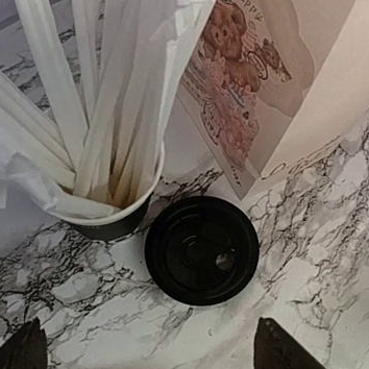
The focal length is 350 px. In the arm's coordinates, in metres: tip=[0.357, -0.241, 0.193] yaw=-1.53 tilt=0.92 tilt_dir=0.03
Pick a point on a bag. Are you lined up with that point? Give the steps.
Bag: at (348, 37)
Where the gripper would land if lowered vertically: (147, 333)
Error right in the image ≈ 0.092 m
Error up in the image ≈ 0.113 m
Image right, in the arm's axes = (cos(yaw), sin(yaw)) = (cos(-1.53), sin(-1.53)) = (0.041, -0.999)
Image up, in the arm's axes = (-sin(yaw), cos(yaw)) = (0.999, 0.041)
Move = error right × image right + error up × image up = 0.092 × (0.041, -0.999) + 0.113 × (0.999, 0.041) = (0.117, -0.087) m
Target = tip + move = (0.357, -0.241) + (0.117, -0.087) = (0.474, -0.328) m
Distance to move = √(0.117² + (-0.087)²) = 0.146 m
Lined up (within 0.02 m)? 0.146 ≥ 0.02, so no
